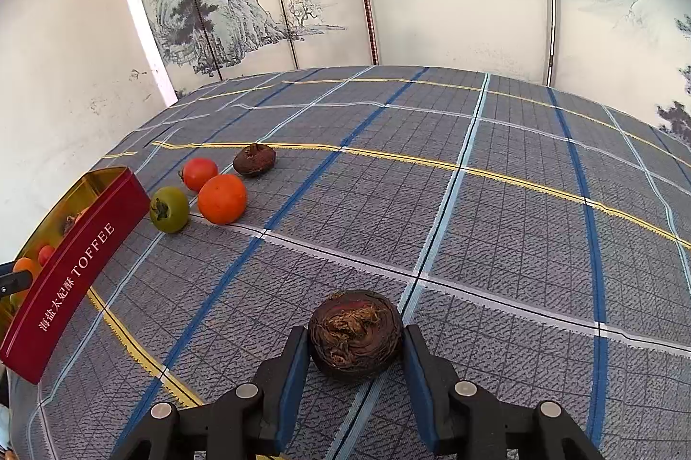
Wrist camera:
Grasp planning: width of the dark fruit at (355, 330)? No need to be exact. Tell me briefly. Best guess: 0.03 meters.
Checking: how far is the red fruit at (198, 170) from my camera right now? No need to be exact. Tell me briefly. About 0.23 meters.
